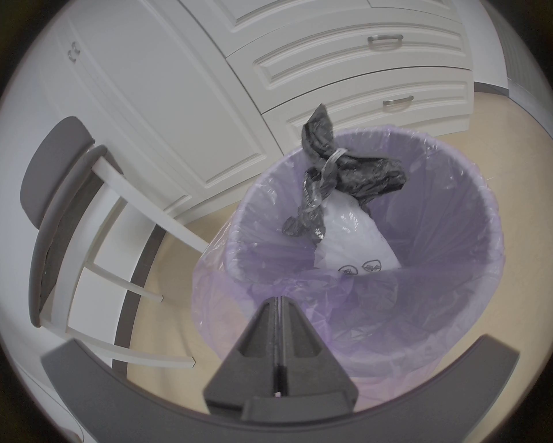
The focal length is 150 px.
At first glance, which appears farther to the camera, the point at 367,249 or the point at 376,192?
the point at 367,249

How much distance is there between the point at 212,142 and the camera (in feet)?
1.417

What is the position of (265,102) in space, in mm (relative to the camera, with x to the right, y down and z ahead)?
(-31, -324, 340)

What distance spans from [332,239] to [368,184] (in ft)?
0.220

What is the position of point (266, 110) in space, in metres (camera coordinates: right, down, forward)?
(-0.029, -0.311, 0.357)

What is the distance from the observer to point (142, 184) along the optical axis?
21.86 inches

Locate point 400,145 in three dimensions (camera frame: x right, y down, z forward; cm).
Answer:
(13.3, -8.1, 12.0)

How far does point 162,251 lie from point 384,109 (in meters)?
1.270

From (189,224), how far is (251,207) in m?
0.775

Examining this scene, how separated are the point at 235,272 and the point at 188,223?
2.745 feet

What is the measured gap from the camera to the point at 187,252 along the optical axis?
637 millimetres

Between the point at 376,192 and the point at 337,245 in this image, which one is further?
the point at 337,245

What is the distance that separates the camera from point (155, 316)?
1.567 ft

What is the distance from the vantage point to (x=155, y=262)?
76.0cm

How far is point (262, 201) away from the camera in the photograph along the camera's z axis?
0.584 feet

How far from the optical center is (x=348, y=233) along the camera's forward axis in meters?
0.140

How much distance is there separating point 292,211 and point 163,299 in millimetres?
719

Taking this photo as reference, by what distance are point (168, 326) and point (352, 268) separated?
0.660 meters

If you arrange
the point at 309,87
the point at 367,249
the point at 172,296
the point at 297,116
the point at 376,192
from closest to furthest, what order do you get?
1. the point at 376,192
2. the point at 367,249
3. the point at 309,87
4. the point at 297,116
5. the point at 172,296

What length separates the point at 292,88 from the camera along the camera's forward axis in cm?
30.7

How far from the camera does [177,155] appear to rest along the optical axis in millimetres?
460

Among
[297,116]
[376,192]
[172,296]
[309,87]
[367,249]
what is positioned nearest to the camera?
[376,192]
